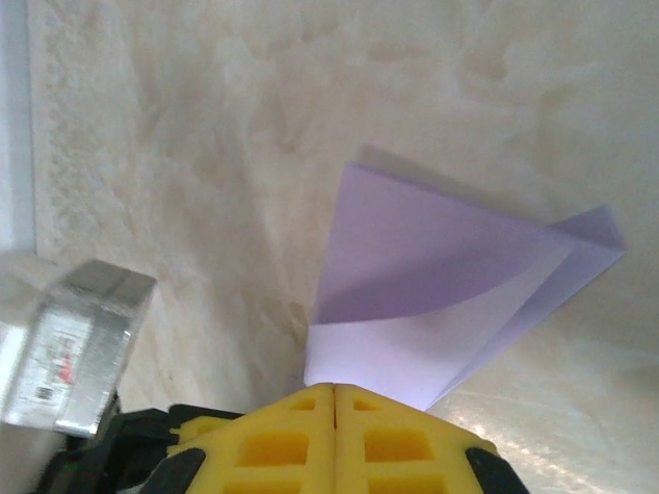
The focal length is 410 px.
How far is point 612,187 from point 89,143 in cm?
38.4

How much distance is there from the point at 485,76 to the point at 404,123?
29mm

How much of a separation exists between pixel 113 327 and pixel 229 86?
0.134 metres

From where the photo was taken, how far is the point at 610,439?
9.9cm

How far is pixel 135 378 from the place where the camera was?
314 mm

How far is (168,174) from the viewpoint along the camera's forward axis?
0.253 metres

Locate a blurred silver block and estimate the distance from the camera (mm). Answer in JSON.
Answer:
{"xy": [77, 345], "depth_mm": 112}

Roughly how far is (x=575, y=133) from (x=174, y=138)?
0.215m

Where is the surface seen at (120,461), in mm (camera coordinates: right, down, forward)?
(-72, 74, 139)

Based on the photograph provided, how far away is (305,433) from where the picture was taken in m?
0.069

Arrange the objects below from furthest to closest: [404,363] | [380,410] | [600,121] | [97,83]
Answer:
[97,83]
[404,363]
[600,121]
[380,410]

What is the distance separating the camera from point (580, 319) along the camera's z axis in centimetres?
10.2

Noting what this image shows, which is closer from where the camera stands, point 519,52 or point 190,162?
point 519,52

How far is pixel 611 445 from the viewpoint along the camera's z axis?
99 mm

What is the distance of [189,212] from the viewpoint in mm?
238

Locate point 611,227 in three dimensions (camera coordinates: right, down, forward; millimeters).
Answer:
(68, -5, 97)

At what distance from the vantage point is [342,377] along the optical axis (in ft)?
0.521

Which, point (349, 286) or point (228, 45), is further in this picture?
point (228, 45)
